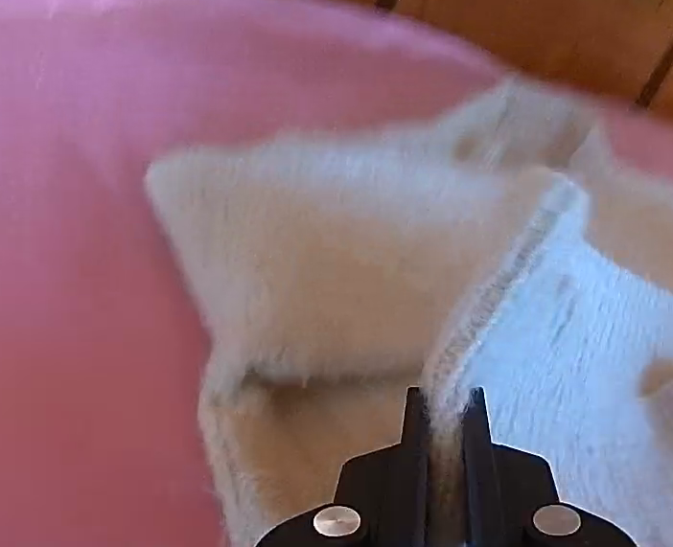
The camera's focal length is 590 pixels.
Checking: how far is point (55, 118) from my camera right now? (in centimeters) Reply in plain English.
I'd estimate 29.5 centimeters.
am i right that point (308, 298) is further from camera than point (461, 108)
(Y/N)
N
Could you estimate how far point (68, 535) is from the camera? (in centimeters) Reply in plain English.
Somewhere near 15.5 centimeters.
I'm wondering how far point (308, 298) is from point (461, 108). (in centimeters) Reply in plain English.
Straight line: 19.1 centimeters.
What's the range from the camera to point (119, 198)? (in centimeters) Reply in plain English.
Roughly 26.7 centimeters.
